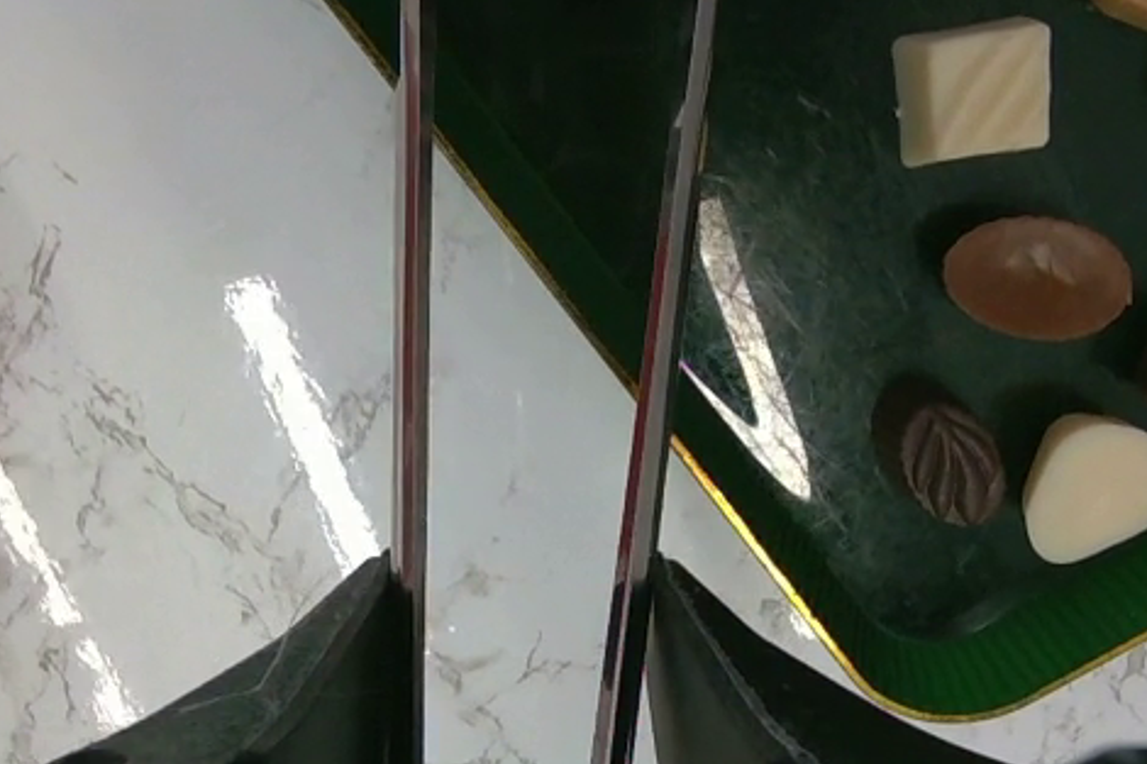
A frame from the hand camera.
If the cream-white chocolate at column 1104, row 482 were picked up and set down at the dark green tray at column 562, row 25, it would have traveled across the image to the left.
Vertical direction of the cream-white chocolate at column 1104, row 482 from the brown chocolate at column 1033, row 277 in the frame: down
For the dark green tray at column 562, row 25 to get to the brown chocolate at column 1033, row 277, it must be dragged across the image to the right.
For the brown chocolate at column 1033, row 277 versus the dark green tray at column 562, row 25 in the camera frame, the vertical direction is down.
